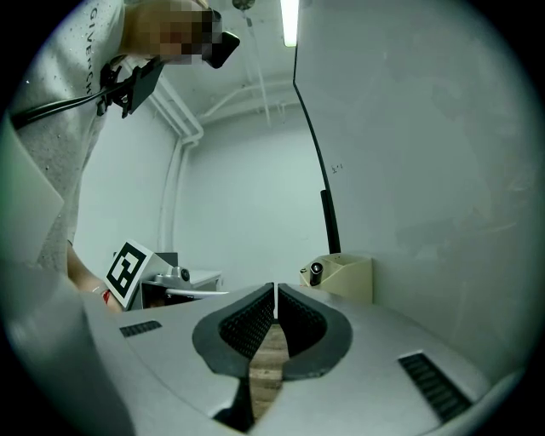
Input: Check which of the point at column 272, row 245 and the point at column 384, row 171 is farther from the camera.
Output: the point at column 272, row 245
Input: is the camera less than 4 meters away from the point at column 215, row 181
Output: yes
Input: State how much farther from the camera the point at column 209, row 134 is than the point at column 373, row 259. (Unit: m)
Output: 1.86 meters
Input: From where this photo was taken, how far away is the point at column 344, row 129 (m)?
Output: 0.20 meters
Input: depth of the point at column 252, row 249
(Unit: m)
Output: 1.58 meters
